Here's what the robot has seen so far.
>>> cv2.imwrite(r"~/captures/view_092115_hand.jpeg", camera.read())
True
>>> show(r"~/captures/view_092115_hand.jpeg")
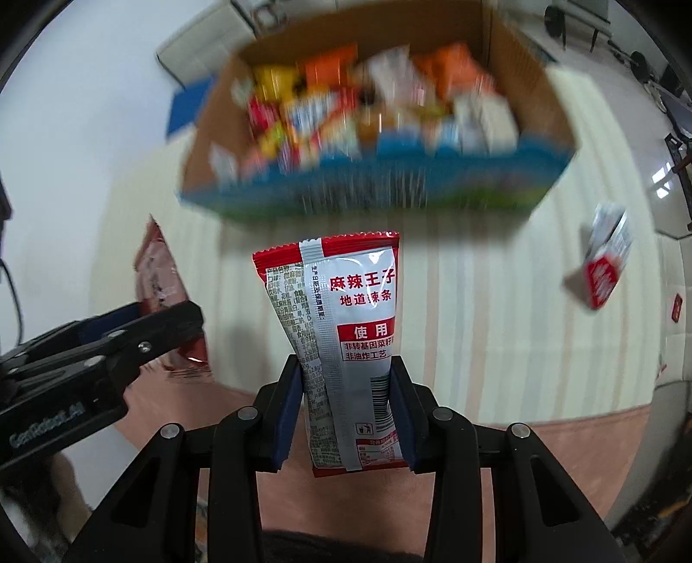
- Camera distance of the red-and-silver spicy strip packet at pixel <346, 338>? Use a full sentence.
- The range from the camera to the red-and-silver spicy strip packet at pixel <346, 338> is 10.4 cm.
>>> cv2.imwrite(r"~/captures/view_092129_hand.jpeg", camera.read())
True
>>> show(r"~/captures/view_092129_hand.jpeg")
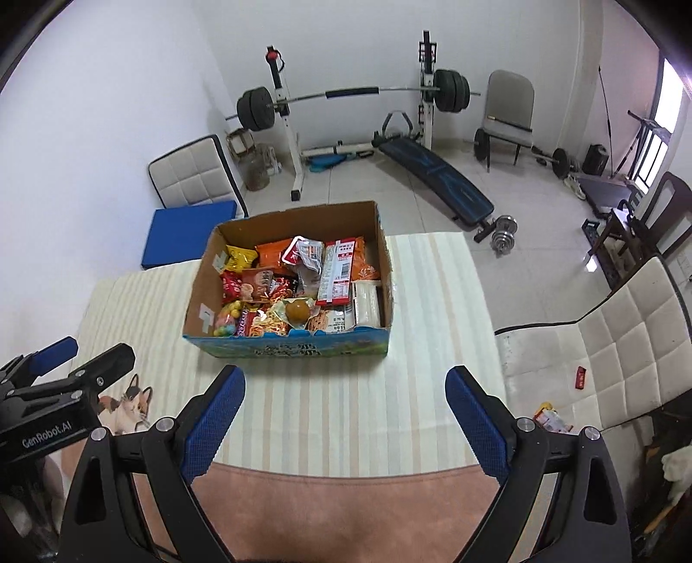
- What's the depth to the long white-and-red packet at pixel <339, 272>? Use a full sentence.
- The long white-and-red packet at pixel <339, 272> has a depth from the camera of 45.9 cm.
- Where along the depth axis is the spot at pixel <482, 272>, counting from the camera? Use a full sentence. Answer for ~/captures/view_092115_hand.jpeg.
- The picture puts the spot at pixel <482, 272> at a depth of 23.4 cm.
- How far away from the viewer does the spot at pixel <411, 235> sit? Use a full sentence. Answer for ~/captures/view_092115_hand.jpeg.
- The depth of the spot at pixel <411, 235> is 26.2 cm.
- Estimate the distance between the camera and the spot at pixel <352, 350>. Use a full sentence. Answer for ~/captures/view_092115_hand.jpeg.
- The spot at pixel <352, 350> is at a depth of 10.5 cm.
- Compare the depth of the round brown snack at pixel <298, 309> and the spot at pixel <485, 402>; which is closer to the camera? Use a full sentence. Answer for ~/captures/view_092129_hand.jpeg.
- Checking the round brown snack at pixel <298, 309> against the spot at pixel <485, 402>, the one with less depth is the spot at pixel <485, 402>.
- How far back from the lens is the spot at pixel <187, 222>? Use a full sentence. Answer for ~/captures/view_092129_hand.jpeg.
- Measured from the camera, the spot at pixel <187, 222> is 97.7 cm away.
